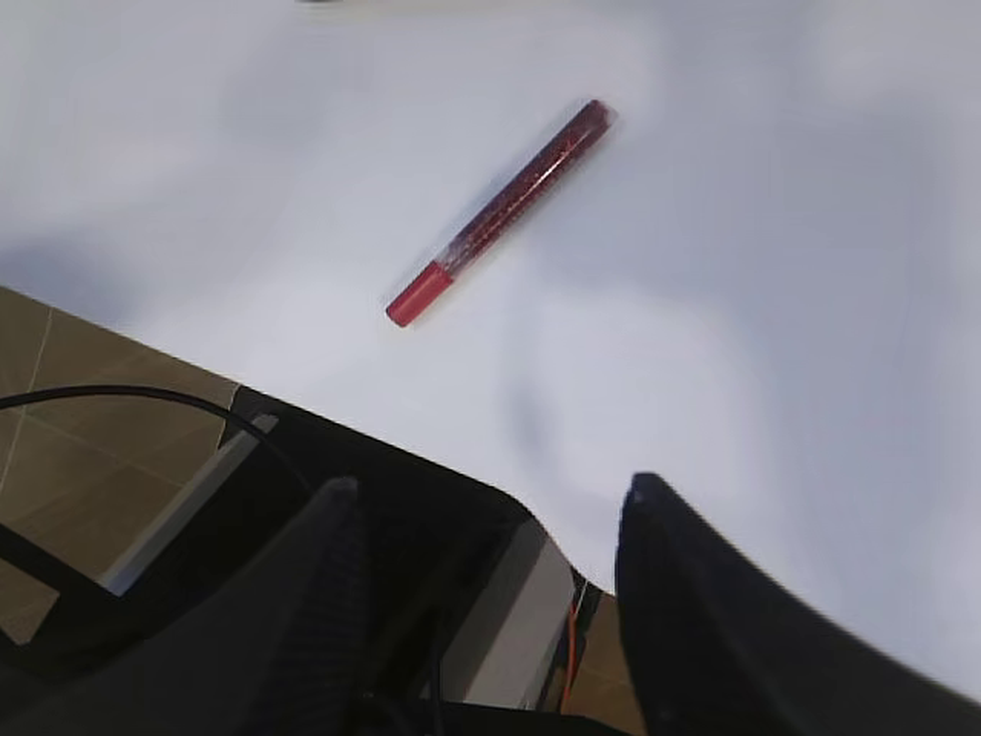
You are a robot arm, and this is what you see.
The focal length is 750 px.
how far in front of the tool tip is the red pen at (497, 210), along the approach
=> 8.7 inches
